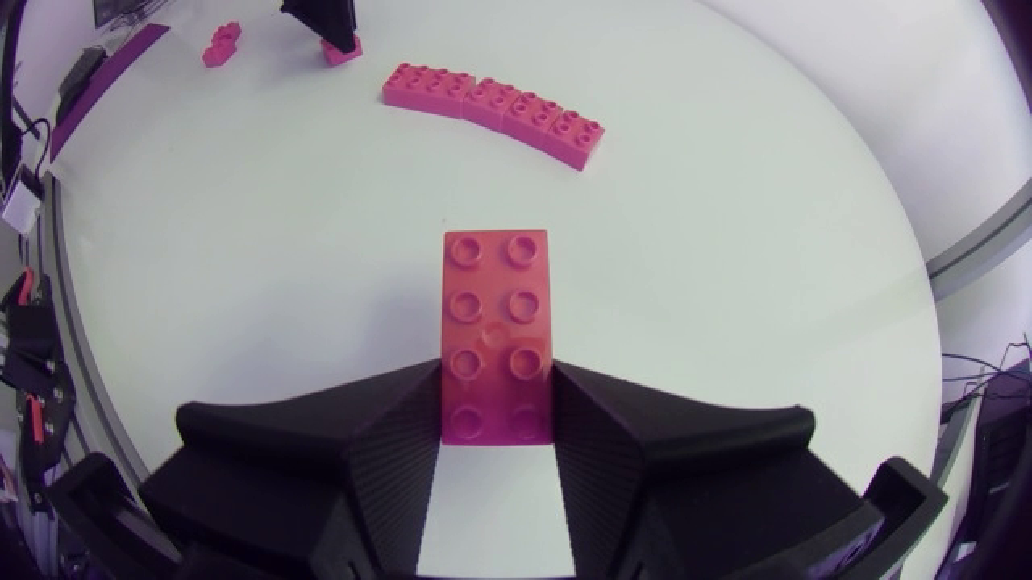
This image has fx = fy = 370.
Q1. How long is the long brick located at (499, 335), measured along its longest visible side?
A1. 6.6 cm

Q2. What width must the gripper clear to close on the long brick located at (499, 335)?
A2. 3.2 cm

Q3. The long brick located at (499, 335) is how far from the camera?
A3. 10.7 cm

